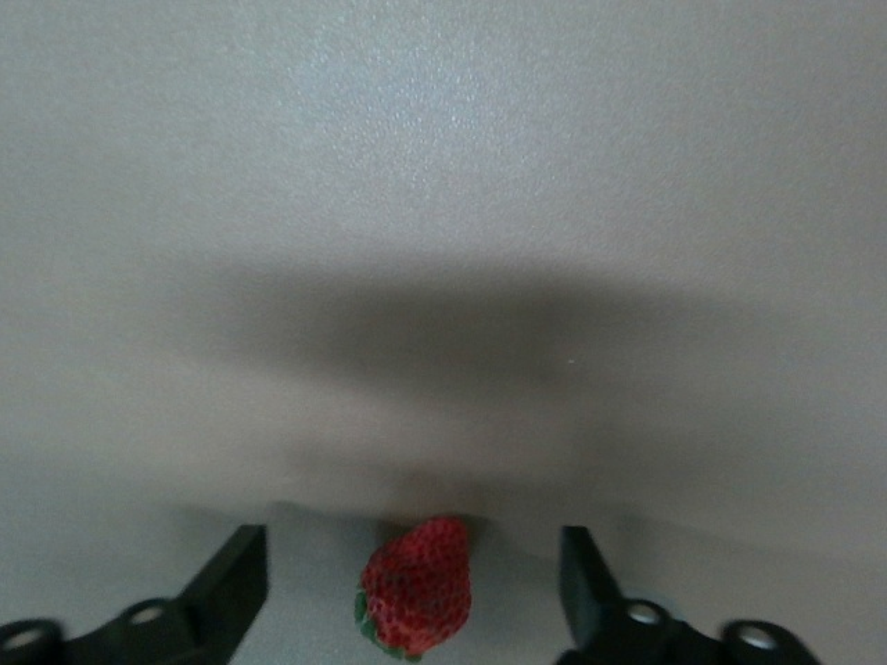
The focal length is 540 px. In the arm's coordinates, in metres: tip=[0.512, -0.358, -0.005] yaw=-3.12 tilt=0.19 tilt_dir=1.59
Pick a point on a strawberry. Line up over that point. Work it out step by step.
Strawberry: at (413, 596)
Going straight down, the gripper lands at: (414, 541)
Error right in the image: about 0.001 m
Error up in the image: about -0.001 m
Image right, in the arm's axes = (cos(yaw), sin(yaw)) = (cos(-3.12), sin(-3.12)) = (-1.000, -0.022)
Image up, in the arm's axes = (-sin(yaw), cos(yaw)) = (0.022, -1.000)
Move = error right * image right + error up * image up = 0.001 * (-1.000, -0.022) + (-0.001) * (0.022, -1.000) = (-0.001, 0.001) m
Target = tip + move = (0.512, -0.358) + (-0.001, 0.001) = (0.511, -0.357) m
Length of the move = sqrt((-0.001)^2 + 0.001^2) = 0.001 m
Lined up before moving (within 0.02 m)? 0.001 < 0.02, so yes
